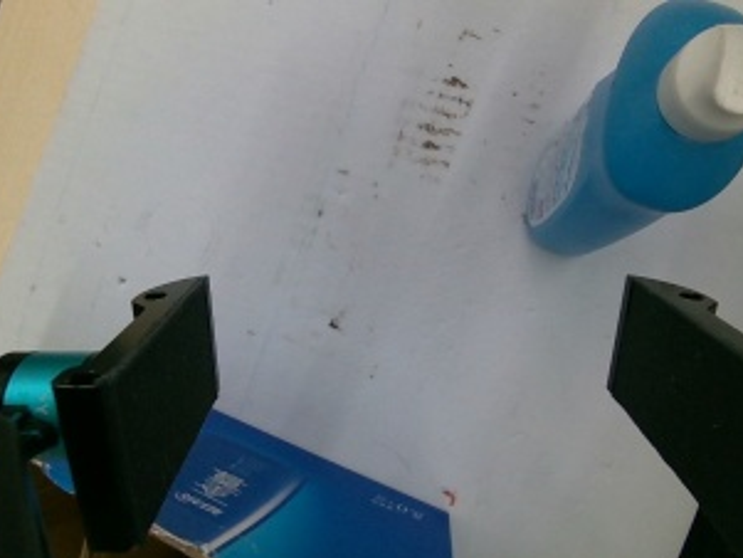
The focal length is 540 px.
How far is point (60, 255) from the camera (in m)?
0.380
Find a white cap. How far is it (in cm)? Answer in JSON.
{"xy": [726, 75], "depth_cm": 15.3}
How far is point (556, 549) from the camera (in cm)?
34.0
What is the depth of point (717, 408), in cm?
7.9
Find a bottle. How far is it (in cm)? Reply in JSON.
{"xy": [652, 146], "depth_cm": 18.4}
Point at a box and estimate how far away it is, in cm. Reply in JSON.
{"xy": [275, 524], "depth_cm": 24.0}
